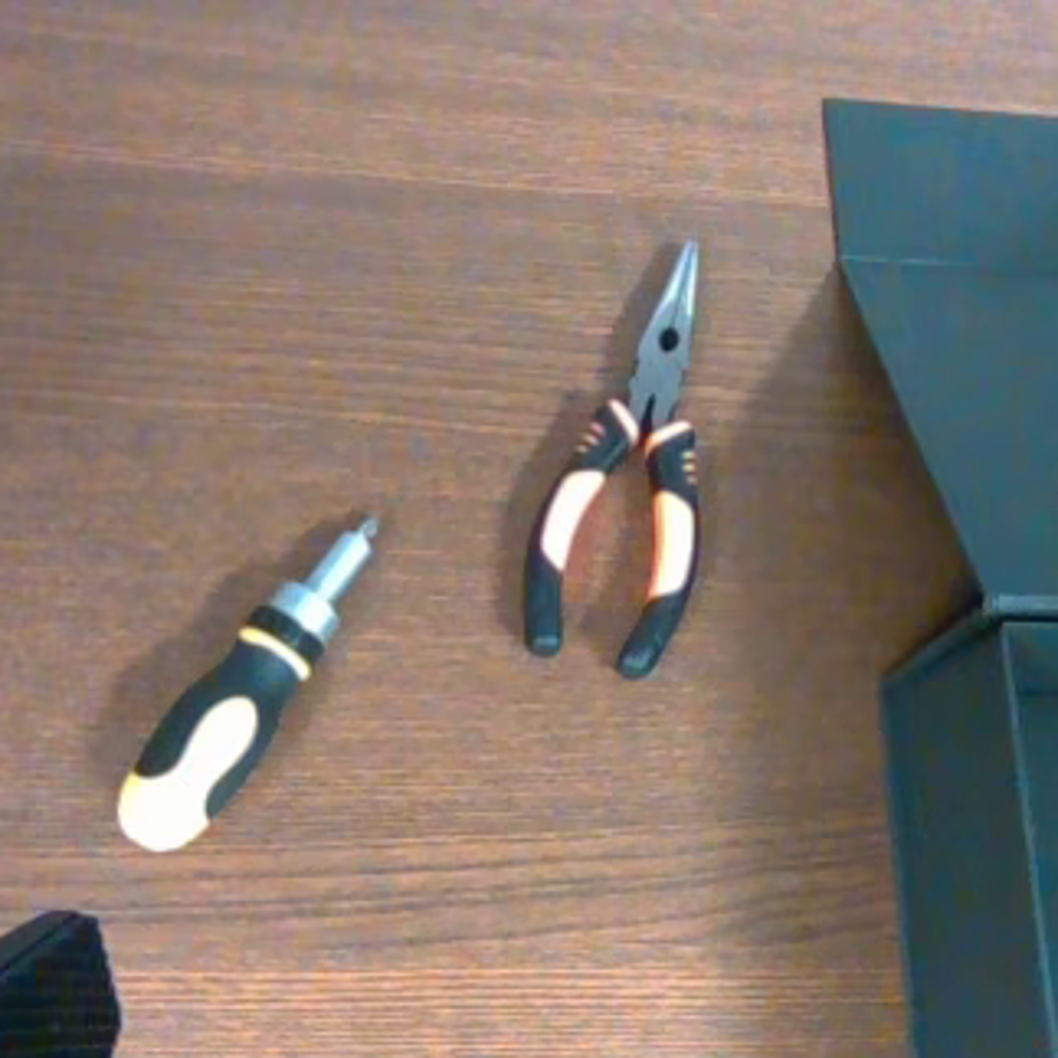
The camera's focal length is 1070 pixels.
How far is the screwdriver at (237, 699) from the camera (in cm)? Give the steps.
True size ≈ 10.9 cm
Endpoints: (142, 842), (349, 532)
Size in pixels = sqrt((349 - 142)^2 + (842 - 532)^2) = 373 px
Distance = focal length * true size / size in pixels = 1070 * 10.9 / 373 = 31.3 cm
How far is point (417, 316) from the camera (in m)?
0.381
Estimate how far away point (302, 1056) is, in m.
0.303
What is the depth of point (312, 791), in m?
0.326
